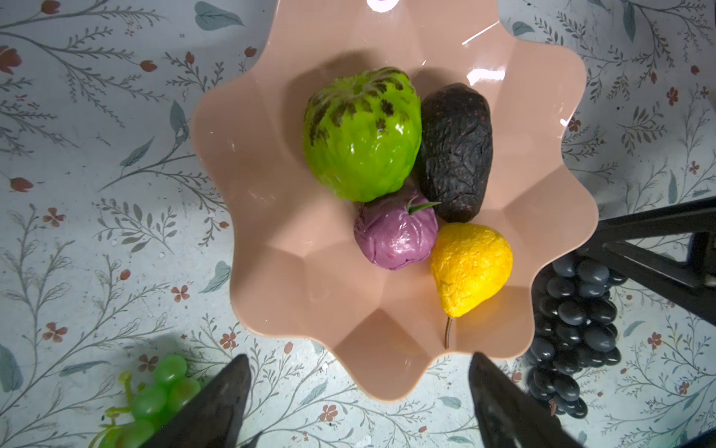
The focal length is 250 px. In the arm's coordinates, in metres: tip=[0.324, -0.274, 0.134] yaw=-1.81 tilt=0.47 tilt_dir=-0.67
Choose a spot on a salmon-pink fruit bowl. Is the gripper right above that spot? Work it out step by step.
Salmon-pink fruit bowl: at (309, 288)
Where the gripper would land: (332, 294)
Offset right in the picture ~ -0.016 m
Offset up in the picture ~ 0.006 m
Picture right, in the arm's axes = (cos(yaw), sin(yaw)) = (cos(-1.81), sin(-1.81)) = (-0.237, -0.972)
Picture up, in the arm's axes = (-sin(yaw), cos(yaw)) = (0.972, -0.237)
Move = offset right * picture right + offset up * picture up = -0.016 * (-0.237, -0.972) + 0.006 * (0.972, -0.237) = (0.010, 0.014) m
New position = tip + move = (0.324, -0.274) + (0.010, 0.014) = (0.334, -0.260) m
Distance to move = sqrt(0.010**2 + 0.014**2) = 0.017 m
Lined up (within 0.02 m)? 0.017 < 0.02, so yes
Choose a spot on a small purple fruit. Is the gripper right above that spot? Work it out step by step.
Small purple fruit: at (396, 223)
Where the gripper would land: (332, 294)
Offset right in the picture ~ 0.038 m
Offset up in the picture ~ 0.048 m
Picture right, in the arm's axes = (cos(yaw), sin(yaw)) = (cos(-1.81), sin(-1.81)) = (-0.237, -0.972)
Picture up, in the arm's axes = (-sin(yaw), cos(yaw)) = (0.972, -0.237)
Move = offset right * picture right + offset up * picture up = 0.038 * (-0.237, -0.972) + 0.048 * (0.972, -0.237) = (0.038, -0.048) m
New position = tip + move = (0.324, -0.274) + (0.038, -0.048) = (0.362, -0.322) m
Distance to move = sqrt(0.038**2 + (-0.048)**2) = 0.061 m
Lined up (within 0.02 m)? 0.061 >= 0.02, so no
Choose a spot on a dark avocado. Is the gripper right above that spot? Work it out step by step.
Dark avocado: at (453, 164)
Where the gripper would land: (332, 294)
Offset right in the picture ~ 0.076 m
Offset up in the picture ~ 0.083 m
Picture right, in the arm's axes = (cos(yaw), sin(yaw)) = (cos(-1.81), sin(-1.81)) = (-0.237, -0.972)
Picture up, in the arm's axes = (-sin(yaw), cos(yaw)) = (0.972, -0.237)
Move = offset right * picture right + offset up * picture up = 0.076 * (-0.237, -0.972) + 0.083 * (0.972, -0.237) = (0.063, -0.094) m
New position = tip + move = (0.324, -0.274) + (0.063, -0.094) = (0.387, -0.368) m
Distance to move = sqrt(0.063**2 + (-0.094)**2) = 0.113 m
Lined up (within 0.02 m)? 0.113 >= 0.02, so no
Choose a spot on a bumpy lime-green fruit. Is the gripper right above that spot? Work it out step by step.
Bumpy lime-green fruit: at (361, 120)
Where the gripper would land: (332, 294)
Offset right in the picture ~ 0.010 m
Offset up in the picture ~ 0.098 m
Picture right, in the arm's axes = (cos(yaw), sin(yaw)) = (cos(-1.81), sin(-1.81)) = (-0.237, -0.972)
Picture up, in the arm's axes = (-sin(yaw), cos(yaw)) = (0.972, -0.237)
Move = offset right * picture right + offset up * picture up = 0.010 * (-0.237, -0.972) + 0.098 * (0.972, -0.237) = (0.093, -0.033) m
New position = tip + move = (0.324, -0.274) + (0.093, -0.033) = (0.417, -0.307) m
Distance to move = sqrt(0.093**2 + (-0.033)**2) = 0.099 m
Lined up (within 0.02 m)? 0.099 >= 0.02, so no
